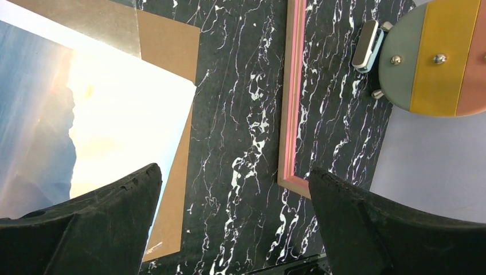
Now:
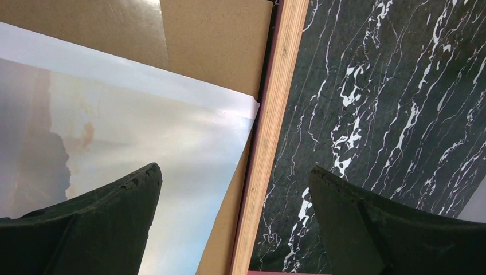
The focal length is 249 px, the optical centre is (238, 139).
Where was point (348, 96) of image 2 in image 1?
[254, 93]
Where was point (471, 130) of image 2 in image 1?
[350, 132]
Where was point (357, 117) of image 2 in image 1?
[263, 109]
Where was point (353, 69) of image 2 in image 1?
[255, 75]
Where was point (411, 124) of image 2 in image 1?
[304, 120]
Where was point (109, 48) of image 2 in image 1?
[106, 42]
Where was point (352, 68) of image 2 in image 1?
[254, 75]
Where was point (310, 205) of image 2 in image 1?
[239, 175]
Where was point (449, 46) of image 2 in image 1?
[315, 70]
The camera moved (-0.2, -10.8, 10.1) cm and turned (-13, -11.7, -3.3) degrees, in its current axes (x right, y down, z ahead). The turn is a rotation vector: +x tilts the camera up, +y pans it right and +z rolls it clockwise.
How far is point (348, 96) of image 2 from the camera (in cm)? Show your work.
In image 1: (254, 93)
Lens distortion: small
Without the rotation = (254, 93) rotated by (13, 11.7, 3.3) degrees = (315, 30)
Shift in y = 30 - 96 = -66 px
Pixels from centre = 30 - 139 = -109 px
Depth = (focal length * move down - pixels from centre * move ahead) / shift = (249 * (-10.8) - (-109) * 10.1) / (-66) = (-2689.2 - (-1100.9)) / (-66) = -1588.3 / (-66) = 24.1 cm
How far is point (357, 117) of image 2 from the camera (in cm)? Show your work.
In image 1: (263, 109)
Lens distortion: small
Without the rotation = (263, 109) rotated by (13, 11.7, 3.3) degrees = (323, 49)
Shift in y = 49 - 117 = -68 px
Pixels from centre = 49 - 139 = -90 px
Depth = (focal length * move down - pixels from centre * move ahead) / shift = (249 * (-10.8) - (-90) * 10.1) / (-68) = (-2689.2 - (-909)) / (-68) = -1780.2 / (-68) = 26.2 cm
